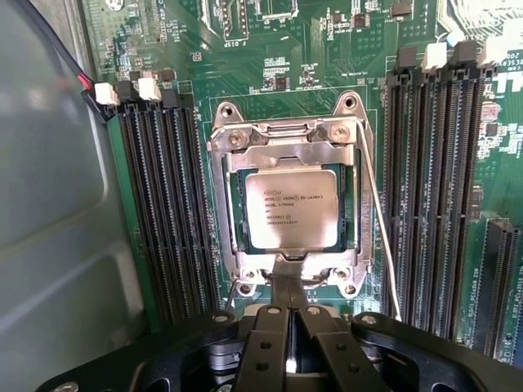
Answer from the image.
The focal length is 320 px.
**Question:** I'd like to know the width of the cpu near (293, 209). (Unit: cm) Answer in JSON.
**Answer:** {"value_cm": 4.4}

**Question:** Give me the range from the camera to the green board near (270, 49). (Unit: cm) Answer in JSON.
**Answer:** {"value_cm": 14.1}

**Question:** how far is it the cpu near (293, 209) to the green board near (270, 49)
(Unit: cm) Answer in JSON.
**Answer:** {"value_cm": 7.3}

